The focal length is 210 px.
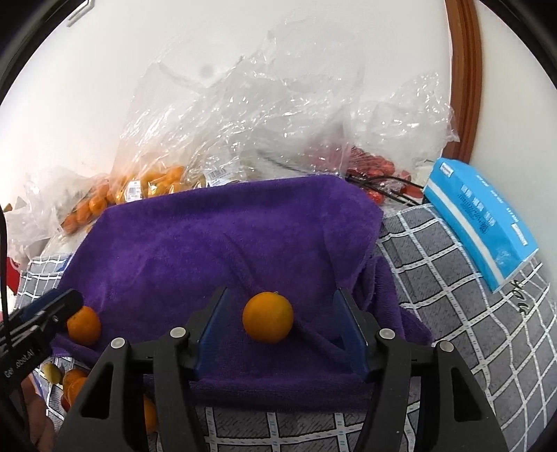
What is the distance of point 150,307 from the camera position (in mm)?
161

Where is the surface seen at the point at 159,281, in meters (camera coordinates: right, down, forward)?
(-0.119, 0.043, 0.182)

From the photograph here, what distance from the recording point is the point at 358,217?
18.3cm

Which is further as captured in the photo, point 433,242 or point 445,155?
point 445,155

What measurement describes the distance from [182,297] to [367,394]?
0.526 feet

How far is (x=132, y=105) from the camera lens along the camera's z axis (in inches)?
8.57

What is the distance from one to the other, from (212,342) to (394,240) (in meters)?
0.189

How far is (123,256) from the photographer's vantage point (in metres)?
0.208

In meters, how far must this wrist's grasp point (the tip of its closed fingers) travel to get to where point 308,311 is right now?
0.034

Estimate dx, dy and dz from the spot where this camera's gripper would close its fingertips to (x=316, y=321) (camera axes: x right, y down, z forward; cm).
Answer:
(2.3, 2.4, 1.5)

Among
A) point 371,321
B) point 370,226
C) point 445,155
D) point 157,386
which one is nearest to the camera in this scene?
point 157,386

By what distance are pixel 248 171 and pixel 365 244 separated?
161 mm

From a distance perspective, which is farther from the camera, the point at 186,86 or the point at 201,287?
the point at 186,86

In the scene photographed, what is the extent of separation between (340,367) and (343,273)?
0.070m

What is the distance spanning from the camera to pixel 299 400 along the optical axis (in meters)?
0.089

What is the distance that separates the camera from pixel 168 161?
28.4 centimetres

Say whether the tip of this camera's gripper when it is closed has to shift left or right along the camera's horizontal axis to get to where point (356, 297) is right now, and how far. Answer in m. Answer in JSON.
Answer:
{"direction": "right", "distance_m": 0.049}

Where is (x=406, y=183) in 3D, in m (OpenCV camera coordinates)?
(0.169, -0.073, 0.252)

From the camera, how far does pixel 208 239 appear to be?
21.6 cm

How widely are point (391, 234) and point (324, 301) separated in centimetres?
10.4

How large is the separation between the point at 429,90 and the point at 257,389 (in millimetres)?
415

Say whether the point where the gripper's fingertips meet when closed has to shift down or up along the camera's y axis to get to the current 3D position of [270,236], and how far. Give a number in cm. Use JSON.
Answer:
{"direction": "up", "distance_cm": 3.7}

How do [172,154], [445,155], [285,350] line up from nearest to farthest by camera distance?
[285,350], [172,154], [445,155]

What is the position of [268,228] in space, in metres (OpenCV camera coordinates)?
(-0.014, -0.008, 0.222)

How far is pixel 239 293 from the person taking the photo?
0.168m

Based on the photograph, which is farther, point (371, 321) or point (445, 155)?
point (445, 155)

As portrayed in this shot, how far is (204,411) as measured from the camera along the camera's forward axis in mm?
101
